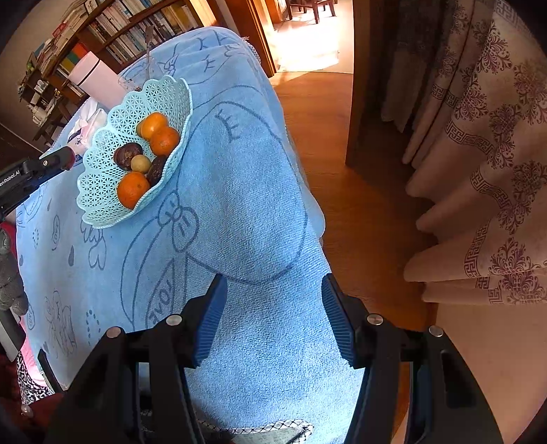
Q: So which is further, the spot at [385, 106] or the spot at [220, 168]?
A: The spot at [385, 106]
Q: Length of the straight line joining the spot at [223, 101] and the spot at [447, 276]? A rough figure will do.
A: 62 cm
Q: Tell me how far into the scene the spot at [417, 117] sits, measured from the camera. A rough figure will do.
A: 72 cm
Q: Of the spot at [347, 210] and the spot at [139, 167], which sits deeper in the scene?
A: The spot at [347, 210]
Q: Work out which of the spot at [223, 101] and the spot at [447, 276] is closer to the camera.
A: The spot at [223, 101]
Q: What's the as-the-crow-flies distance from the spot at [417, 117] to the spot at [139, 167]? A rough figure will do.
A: 103 cm
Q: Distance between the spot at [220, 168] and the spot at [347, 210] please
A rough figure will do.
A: 75 cm
